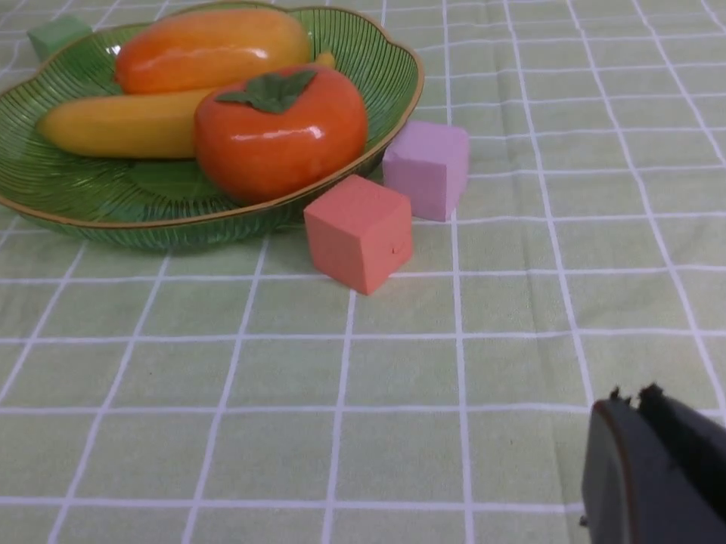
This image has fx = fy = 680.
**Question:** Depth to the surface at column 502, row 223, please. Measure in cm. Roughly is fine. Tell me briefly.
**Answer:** The z-distance from the camera to the surface at column 502, row 223 is 34 centimeters.

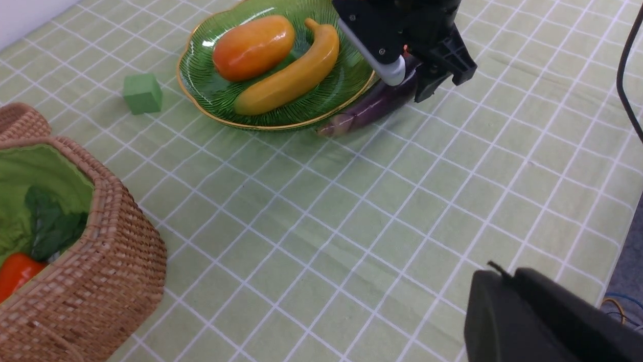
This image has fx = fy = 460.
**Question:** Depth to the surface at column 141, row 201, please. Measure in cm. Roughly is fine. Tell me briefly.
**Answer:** The z-distance from the camera to the surface at column 141, row 201 is 51 centimeters.

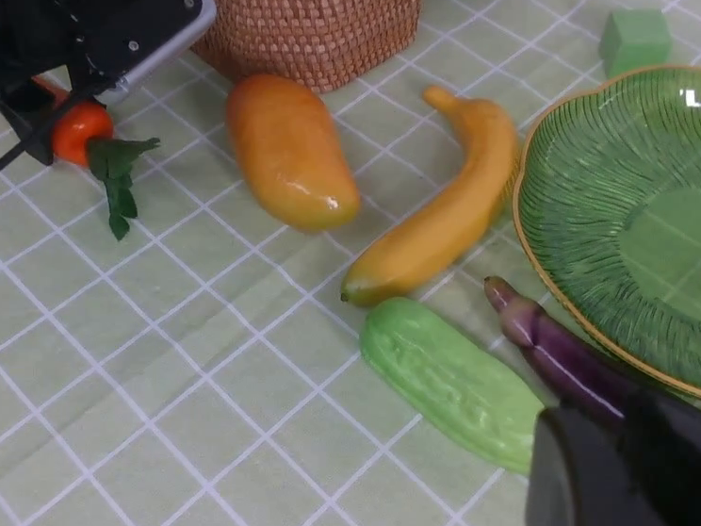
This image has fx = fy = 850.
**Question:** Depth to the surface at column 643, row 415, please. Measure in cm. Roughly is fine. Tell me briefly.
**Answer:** The z-distance from the camera to the surface at column 643, row 415 is 11 centimeters.

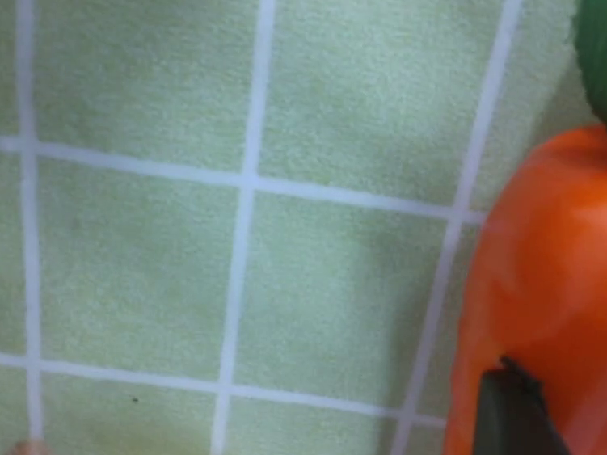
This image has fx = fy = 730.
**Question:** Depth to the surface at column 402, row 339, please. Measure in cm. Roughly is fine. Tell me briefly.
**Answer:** The z-distance from the camera to the surface at column 402, row 339 is 14 centimeters.

